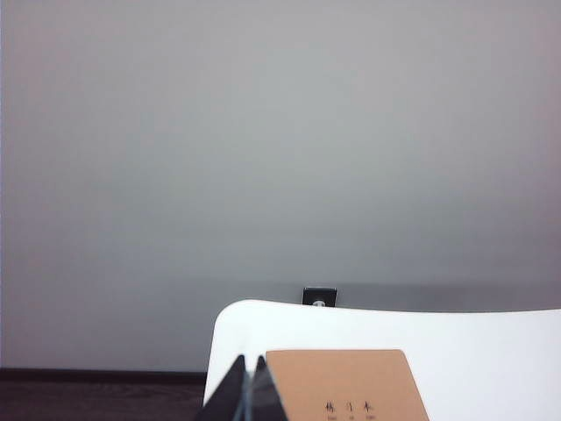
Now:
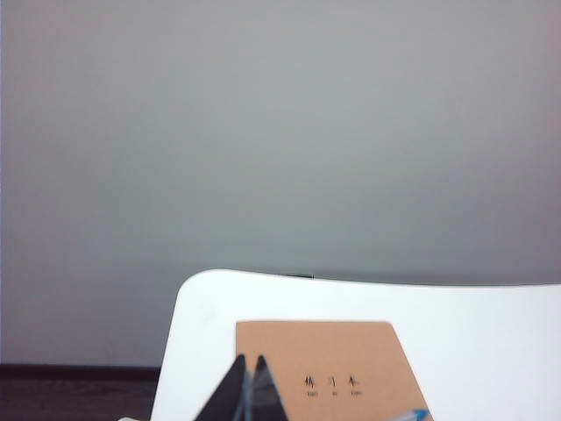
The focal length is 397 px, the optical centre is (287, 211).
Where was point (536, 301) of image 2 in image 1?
[540, 328]
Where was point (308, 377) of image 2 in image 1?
[329, 403]
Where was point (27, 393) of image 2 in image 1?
[78, 396]
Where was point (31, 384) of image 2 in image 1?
[82, 387]
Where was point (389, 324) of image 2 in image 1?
[401, 352]
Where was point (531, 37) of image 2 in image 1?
[542, 68]
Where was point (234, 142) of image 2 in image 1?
[261, 172]
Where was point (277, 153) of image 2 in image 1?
[300, 181]
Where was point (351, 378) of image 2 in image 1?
[367, 404]
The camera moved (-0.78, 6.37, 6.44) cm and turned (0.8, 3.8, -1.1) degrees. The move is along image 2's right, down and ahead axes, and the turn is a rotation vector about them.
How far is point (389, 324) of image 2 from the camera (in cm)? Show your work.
Same point in image 1: (401, 352)
Lens distortion: small
Without the rotation = (401, 352) rotated by (-0.8, -3.8, 1.1) degrees = (371, 358)
Disparity in y = 358 - 324 = 34 px
Pixels from centre = 358 - 211 = 147 px
Depth = (focal length * move down - pixels from centre * move ahead) / disparity = (397 * 6.37 - 147 * 6.44) / 34 = (2528.89 - 946.68) / 34 = 1582.21 / 34 = 46.5 cm
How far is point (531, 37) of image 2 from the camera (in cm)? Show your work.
Same point in image 1: (542, 68)
Lens distortion: small
Without the rotation = (542, 68) rotated by (-0.8, -3.8, 1.1) degrees = (508, 84)
Disparity in y = 84 - 37 = 47 px
Pixels from centre = 84 - 211 = -127 px
Depth = (focal length * move down - pixels from centre * move ahead) / disparity = (397 * 6.37 - (-127) * 6.44) / 47 = (2528.89 - (-817.88)) / 47 = 3346.77 / 47 = 71.2 cm
